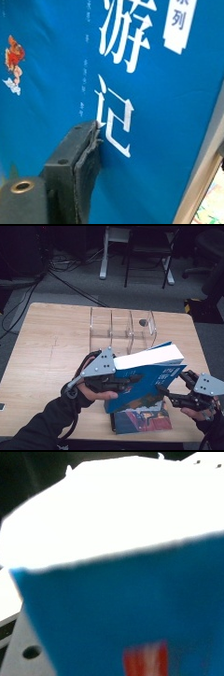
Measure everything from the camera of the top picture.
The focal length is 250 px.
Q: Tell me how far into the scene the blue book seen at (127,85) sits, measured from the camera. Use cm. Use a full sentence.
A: The blue book seen at (127,85) has a depth from the camera of 10.1 cm.
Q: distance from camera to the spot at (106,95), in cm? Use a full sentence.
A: The spot at (106,95) appears at a camera distance of 11.2 cm.
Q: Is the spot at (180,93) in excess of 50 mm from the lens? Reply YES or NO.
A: YES
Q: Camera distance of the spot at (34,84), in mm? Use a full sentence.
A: Looking through the camera, the spot at (34,84) is about 161 mm away.
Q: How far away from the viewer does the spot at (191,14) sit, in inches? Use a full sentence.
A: The camera is separated from the spot at (191,14) by 2.9 in.
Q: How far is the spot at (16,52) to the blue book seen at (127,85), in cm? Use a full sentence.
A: The segment joining the spot at (16,52) and the blue book seen at (127,85) has a length of 10.0 cm.
